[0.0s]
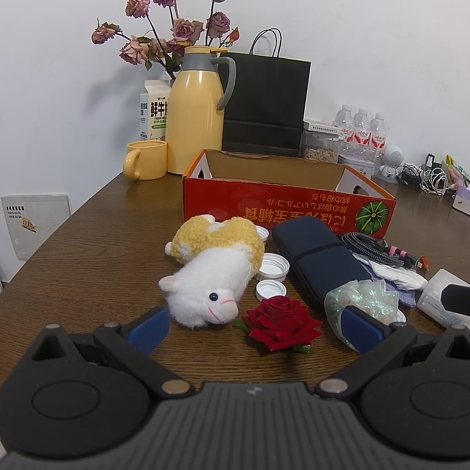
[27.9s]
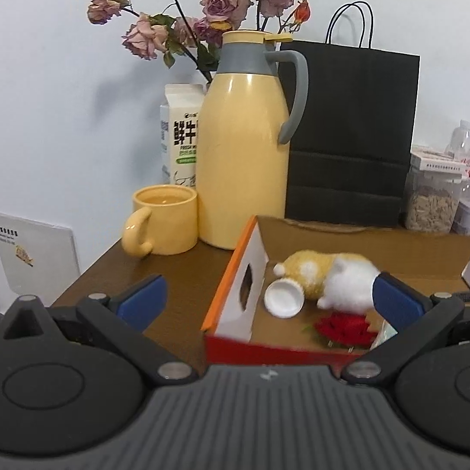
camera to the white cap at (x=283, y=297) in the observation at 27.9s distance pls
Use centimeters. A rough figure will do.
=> It's roughly 33 cm from the lens.
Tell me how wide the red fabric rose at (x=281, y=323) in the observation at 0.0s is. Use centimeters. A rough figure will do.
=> Close to 5 cm.
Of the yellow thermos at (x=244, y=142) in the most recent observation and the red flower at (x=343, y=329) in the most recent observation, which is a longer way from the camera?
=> The more distant is the yellow thermos.
